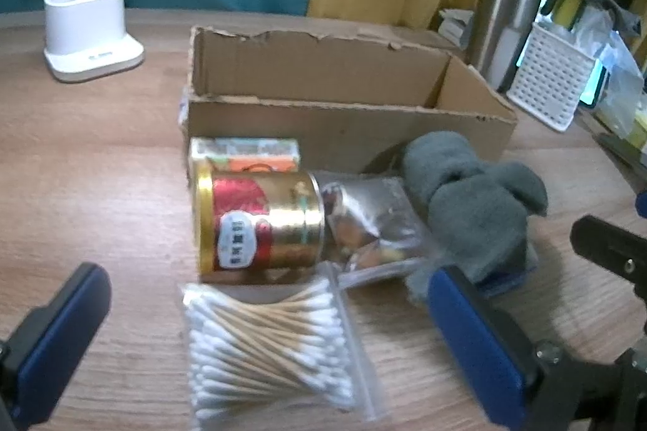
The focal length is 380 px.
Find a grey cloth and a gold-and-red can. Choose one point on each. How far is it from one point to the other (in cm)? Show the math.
Grey cloth: pixel (478, 206), depth ~ 17.8 cm
Gold-and-red can: pixel (256, 221), depth ~ 18.0 cm
Gap across the image ~ 11.6 cm
Depth gap = 18.0 - 17.8 = 0.2 cm
Distance = sqrt(gap across the image**2 + depth gap**2) = sqrt(11.6**2 + 0.2**2) = 11.6 cm
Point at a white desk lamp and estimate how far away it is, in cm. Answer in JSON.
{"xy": [89, 43], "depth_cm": 37.0}
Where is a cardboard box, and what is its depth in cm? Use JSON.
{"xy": [353, 94], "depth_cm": 36.4}
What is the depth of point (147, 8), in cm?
53.6
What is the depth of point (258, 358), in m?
0.146
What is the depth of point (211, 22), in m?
0.517
